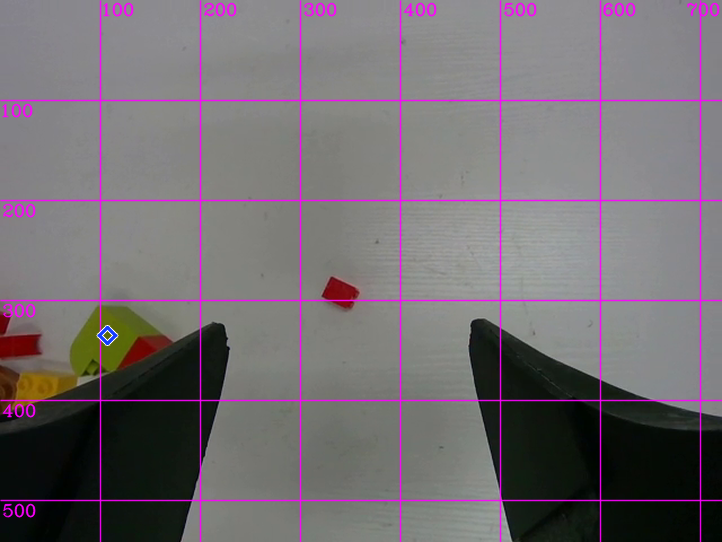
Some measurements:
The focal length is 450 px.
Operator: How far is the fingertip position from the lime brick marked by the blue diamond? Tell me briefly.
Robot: 23.1cm.
